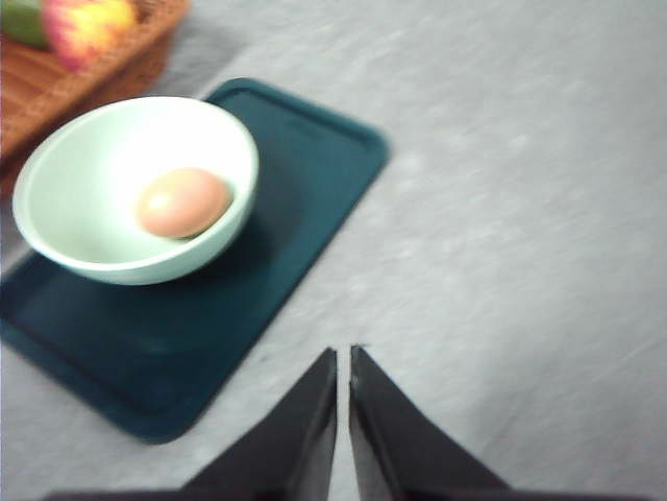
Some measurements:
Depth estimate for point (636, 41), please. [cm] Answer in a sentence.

The camera is separated from point (636, 41) by 45 cm.

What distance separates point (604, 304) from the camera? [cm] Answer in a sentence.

From where the picture was taken, point (604, 304) is about 30 cm away.

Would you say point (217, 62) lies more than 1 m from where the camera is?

No.

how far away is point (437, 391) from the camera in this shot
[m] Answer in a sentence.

From the lens, point (437, 391) is about 0.27 m away.

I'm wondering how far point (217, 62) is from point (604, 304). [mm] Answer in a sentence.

Between point (604, 304) and point (217, 62), the distance is 373 mm.

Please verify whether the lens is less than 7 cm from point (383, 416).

No.

